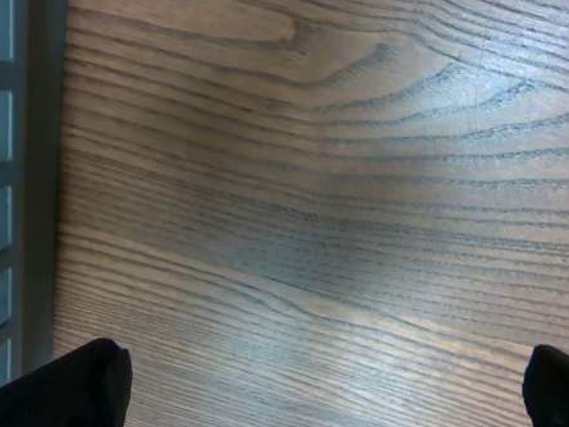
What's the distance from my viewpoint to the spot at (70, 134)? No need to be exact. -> 8 inches
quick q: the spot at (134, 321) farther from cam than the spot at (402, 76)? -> Yes
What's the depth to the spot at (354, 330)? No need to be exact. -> 8 inches
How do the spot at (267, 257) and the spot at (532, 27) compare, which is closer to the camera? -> The spot at (532, 27)
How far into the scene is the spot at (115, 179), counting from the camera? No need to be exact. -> 8 inches
